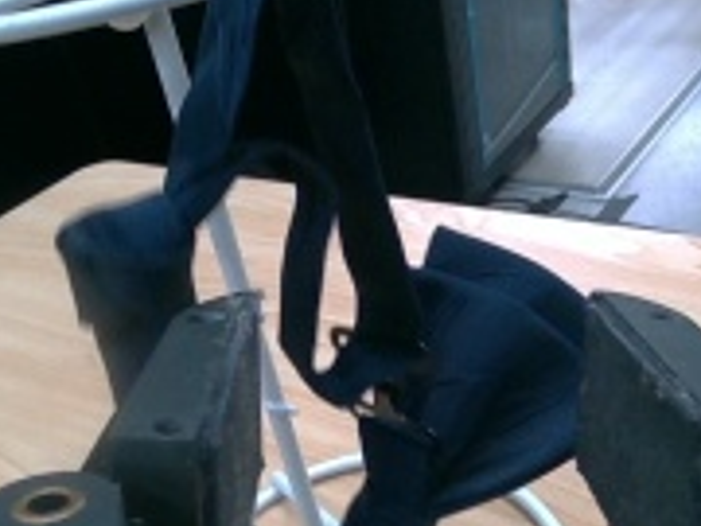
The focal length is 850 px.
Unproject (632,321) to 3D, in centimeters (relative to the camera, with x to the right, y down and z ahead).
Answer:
(3.0, 0.6, 9.0)

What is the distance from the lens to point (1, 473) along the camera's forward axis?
356 mm

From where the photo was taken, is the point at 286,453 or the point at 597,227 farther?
the point at 597,227

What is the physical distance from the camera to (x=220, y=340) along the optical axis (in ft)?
0.289

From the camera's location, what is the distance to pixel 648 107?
2040 mm

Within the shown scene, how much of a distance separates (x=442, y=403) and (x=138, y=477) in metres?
0.080

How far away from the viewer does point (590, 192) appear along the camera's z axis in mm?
1754

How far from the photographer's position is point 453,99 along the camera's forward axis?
1497 mm

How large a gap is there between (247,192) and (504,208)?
4.220 feet

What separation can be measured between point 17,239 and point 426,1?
1.009 m

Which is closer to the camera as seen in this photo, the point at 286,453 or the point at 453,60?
the point at 286,453

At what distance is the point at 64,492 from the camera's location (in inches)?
2.69

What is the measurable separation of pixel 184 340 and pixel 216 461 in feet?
0.067

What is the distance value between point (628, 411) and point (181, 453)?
45 mm

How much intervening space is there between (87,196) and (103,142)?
84.7cm

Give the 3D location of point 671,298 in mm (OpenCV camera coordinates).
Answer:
(141, 16, 370)

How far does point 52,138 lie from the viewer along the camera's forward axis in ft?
4.324

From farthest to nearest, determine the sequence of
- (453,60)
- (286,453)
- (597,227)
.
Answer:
(453,60)
(597,227)
(286,453)

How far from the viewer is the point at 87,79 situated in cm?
135.7

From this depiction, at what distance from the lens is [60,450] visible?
361 mm

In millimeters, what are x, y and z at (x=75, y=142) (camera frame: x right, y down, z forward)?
(-434, -189, 1356)

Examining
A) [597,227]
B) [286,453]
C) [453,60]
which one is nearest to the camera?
[286,453]
